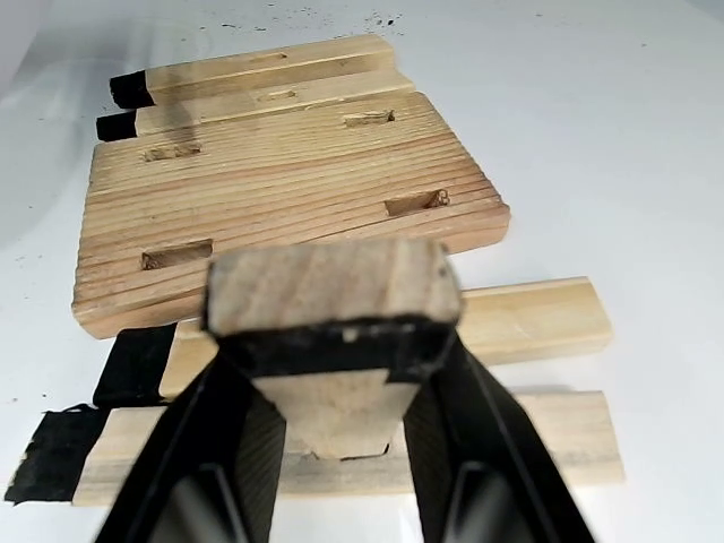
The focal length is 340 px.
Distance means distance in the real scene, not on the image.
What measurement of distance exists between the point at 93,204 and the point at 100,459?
128 millimetres

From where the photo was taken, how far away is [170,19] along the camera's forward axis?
332 millimetres

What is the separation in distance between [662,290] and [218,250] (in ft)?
0.676

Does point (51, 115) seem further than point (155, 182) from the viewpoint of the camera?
Yes

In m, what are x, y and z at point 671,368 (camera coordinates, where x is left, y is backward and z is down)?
(-0.126, -0.137, 0.031)

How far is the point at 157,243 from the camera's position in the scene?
0.538 ft

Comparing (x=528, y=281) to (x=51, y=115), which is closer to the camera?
(x=528, y=281)

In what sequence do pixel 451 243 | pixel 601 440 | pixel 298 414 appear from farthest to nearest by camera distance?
pixel 451 243 > pixel 601 440 > pixel 298 414

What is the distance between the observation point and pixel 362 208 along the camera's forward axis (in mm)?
169

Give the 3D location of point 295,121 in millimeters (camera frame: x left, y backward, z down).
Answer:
(37, -208, -102)

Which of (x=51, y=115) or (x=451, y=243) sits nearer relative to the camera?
(x=451, y=243)

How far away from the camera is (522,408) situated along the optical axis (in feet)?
0.208

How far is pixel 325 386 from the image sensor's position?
6.3 centimetres

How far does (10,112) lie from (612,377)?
44.7 cm

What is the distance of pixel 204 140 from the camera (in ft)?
0.670

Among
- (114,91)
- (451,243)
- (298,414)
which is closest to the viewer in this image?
(298,414)

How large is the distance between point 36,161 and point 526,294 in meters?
0.320

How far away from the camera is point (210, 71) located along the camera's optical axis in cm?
24.0

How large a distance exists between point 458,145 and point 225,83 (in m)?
0.167

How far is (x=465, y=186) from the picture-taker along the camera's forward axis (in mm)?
173

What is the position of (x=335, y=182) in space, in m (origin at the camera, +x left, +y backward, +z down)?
(0.011, -0.179, -0.056)

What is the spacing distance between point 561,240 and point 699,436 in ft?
0.316

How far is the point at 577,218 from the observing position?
181mm
